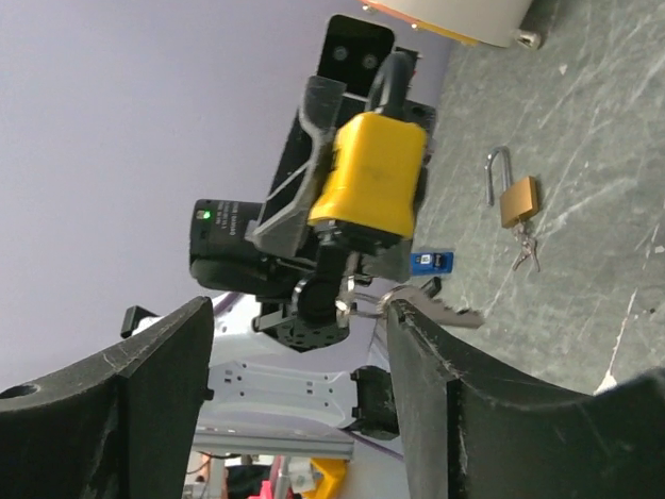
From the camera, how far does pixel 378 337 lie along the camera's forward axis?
0.943 metres

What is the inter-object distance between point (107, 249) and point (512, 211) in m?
0.687

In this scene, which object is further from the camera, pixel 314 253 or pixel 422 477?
pixel 314 253

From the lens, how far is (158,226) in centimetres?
83.3

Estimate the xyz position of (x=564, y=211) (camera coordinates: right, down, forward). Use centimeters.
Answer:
(25.3, -4.2, 50.9)

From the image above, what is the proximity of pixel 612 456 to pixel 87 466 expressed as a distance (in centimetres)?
6.5

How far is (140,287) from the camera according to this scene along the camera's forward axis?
85.6cm

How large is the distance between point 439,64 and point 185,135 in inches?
18.96

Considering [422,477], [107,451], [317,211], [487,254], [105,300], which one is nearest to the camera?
[107,451]

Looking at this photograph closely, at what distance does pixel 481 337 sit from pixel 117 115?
0.686 metres

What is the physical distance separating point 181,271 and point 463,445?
84.3cm

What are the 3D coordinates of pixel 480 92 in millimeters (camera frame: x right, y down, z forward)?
(229, -244, 720)

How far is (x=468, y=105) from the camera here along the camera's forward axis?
29.40 inches

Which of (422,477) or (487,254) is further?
(487,254)

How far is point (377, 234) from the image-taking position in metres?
0.140

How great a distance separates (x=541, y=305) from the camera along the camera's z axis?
51.8 centimetres

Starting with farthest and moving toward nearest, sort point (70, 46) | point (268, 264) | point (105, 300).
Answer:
1. point (105, 300)
2. point (70, 46)
3. point (268, 264)

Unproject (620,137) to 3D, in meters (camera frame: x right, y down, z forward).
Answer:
(0.280, -0.109, 0.453)

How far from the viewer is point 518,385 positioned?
75 millimetres

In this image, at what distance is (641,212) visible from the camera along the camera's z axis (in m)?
0.418

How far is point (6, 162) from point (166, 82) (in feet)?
1.034

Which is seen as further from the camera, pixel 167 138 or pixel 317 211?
pixel 167 138

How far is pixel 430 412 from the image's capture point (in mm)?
88
